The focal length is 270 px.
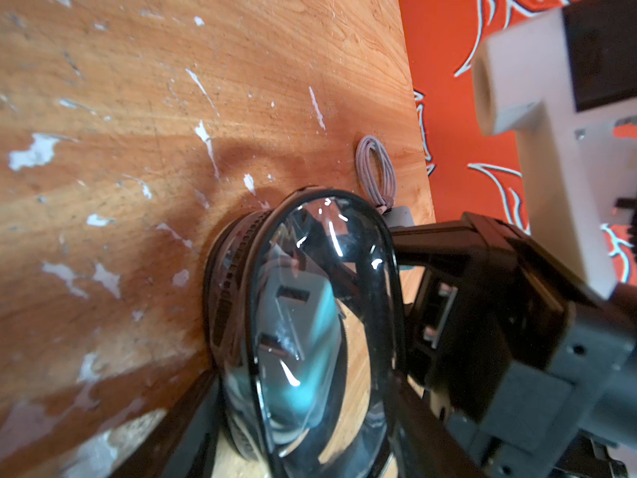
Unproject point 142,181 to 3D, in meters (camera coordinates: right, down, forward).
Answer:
(-0.057, -0.018, 0.083)

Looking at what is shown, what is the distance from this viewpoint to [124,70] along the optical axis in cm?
8.1

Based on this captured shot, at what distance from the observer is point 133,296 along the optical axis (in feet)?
0.255

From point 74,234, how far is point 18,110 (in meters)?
0.030

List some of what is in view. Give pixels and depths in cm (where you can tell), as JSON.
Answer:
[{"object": "coiled white cable", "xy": [375, 174]}, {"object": "wooden table", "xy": [80, 166], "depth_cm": 6.9}, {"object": "black-rimmed clear oval case", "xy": [303, 315]}]

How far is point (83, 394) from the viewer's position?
0.216 ft

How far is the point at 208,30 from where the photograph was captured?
11.1cm

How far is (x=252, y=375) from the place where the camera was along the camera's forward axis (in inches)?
2.96

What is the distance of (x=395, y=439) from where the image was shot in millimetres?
75

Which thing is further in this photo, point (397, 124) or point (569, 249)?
point (397, 124)

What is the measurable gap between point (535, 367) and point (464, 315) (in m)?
0.031

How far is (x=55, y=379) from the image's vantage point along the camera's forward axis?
0.062 m

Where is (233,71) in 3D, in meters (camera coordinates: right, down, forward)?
(-0.040, -0.074, 0.121)

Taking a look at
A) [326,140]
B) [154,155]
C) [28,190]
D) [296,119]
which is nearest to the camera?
[28,190]

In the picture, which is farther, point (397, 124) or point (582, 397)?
point (397, 124)

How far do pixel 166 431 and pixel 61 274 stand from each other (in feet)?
0.151

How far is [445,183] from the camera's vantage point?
0.577 meters

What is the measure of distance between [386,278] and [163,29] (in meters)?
0.127
